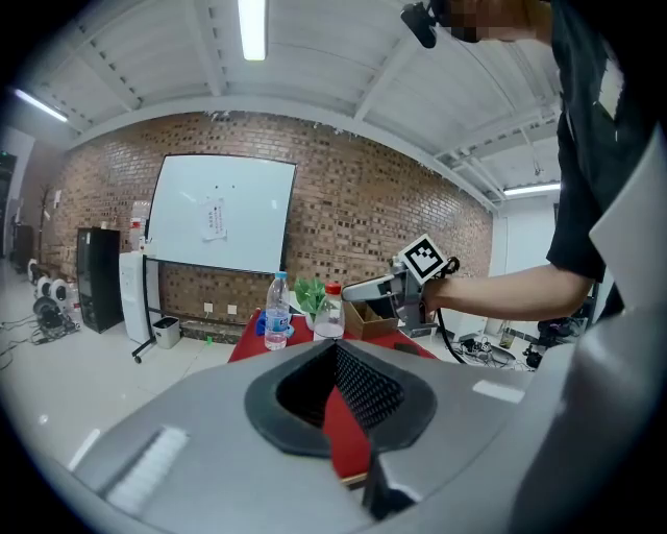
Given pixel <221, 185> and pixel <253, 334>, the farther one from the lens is pixel <221, 185>.
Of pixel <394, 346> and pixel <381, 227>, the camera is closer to pixel <394, 346>.
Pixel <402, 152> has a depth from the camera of 174 cm.
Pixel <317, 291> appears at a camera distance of 59 cm.
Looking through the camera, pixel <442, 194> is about 201 cm away.
